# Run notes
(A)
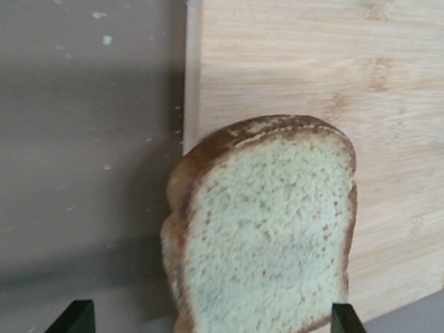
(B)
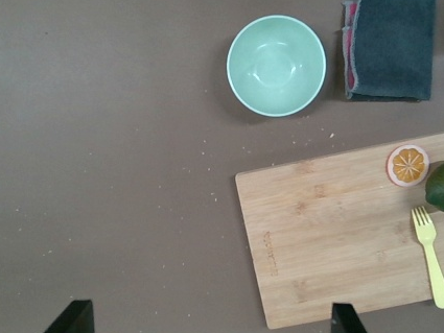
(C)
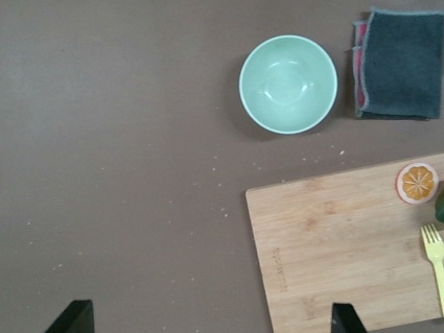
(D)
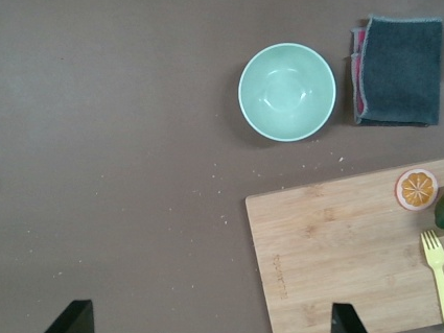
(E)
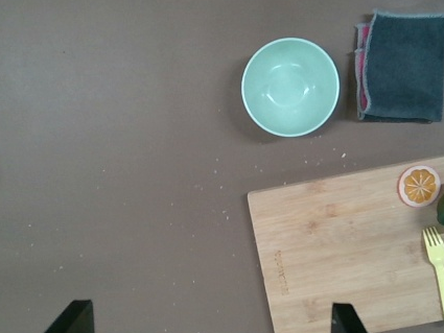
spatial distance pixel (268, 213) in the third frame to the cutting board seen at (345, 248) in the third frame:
0.12 m.
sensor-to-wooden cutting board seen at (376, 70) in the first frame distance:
0.22 m.
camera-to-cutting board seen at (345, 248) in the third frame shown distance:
0.56 m.
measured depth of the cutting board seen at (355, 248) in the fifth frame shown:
0.55 m.
